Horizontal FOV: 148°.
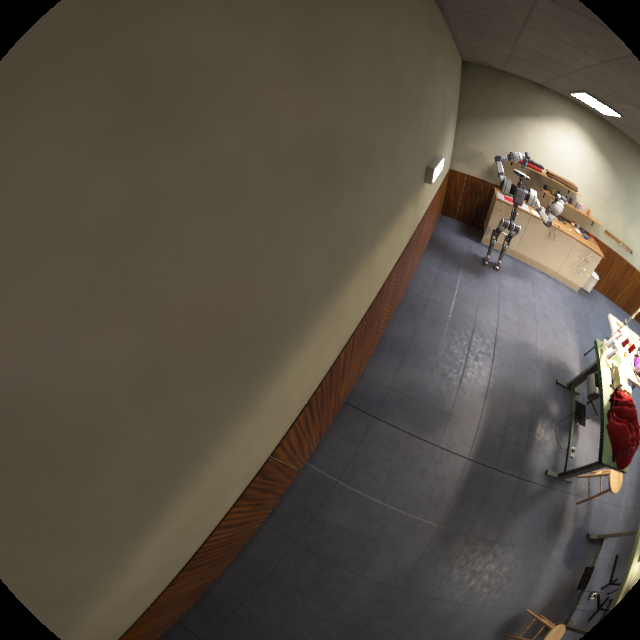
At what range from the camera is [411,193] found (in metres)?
1.378

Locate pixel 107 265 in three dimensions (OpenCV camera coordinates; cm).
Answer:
(-25.3, -6.5, 21.4)

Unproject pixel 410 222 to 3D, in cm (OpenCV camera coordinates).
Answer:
(67.3, -72.5, 166.4)

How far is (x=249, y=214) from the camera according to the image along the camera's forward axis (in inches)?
15.47

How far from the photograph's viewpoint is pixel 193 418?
456 millimetres

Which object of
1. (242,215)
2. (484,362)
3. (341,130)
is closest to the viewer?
(242,215)

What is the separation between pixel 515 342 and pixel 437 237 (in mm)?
2040

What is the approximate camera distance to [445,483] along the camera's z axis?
4.908ft

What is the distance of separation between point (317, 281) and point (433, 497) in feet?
6.168

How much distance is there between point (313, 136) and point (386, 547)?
7.483ft

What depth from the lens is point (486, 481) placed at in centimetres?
142.7

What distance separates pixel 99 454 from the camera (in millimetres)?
251

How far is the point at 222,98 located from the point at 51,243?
0.286m

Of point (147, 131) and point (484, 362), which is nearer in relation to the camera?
point (147, 131)

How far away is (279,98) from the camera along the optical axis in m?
0.305

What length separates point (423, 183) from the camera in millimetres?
1628

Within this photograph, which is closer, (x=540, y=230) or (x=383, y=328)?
(x=383, y=328)

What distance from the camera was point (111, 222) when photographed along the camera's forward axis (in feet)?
0.649

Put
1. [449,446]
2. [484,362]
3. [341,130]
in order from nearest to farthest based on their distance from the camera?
[341,130]
[449,446]
[484,362]

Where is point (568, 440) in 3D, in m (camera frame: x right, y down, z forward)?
(2.452, 1.189, 1.342)

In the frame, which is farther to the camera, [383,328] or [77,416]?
[383,328]

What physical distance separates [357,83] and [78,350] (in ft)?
2.683
